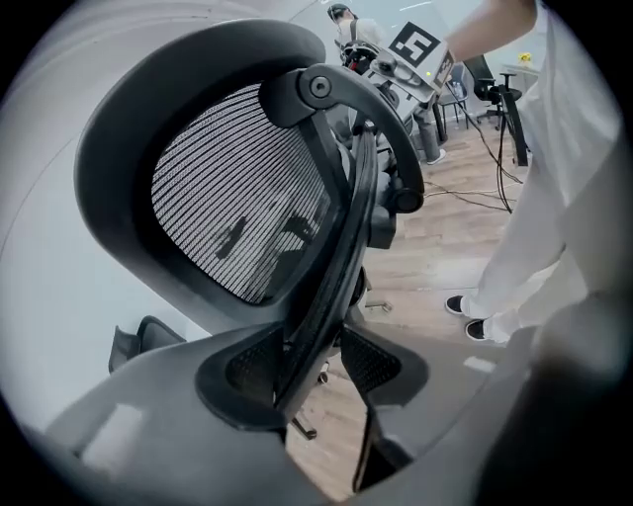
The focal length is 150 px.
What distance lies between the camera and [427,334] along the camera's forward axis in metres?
0.602

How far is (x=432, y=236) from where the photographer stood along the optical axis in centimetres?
85.0

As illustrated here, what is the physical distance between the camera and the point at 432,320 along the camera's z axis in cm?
63.4

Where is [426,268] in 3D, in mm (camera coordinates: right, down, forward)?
(703, 120, 786)

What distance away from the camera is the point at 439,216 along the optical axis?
34.49 inches

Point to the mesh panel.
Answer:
(237, 197)

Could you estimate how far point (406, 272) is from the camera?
0.869 m

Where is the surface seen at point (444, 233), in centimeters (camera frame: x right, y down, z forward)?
(87.3, -10.2, 79.7)

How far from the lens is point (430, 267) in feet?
2.526

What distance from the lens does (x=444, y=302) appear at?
2.074 feet

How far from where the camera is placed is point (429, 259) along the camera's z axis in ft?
2.610
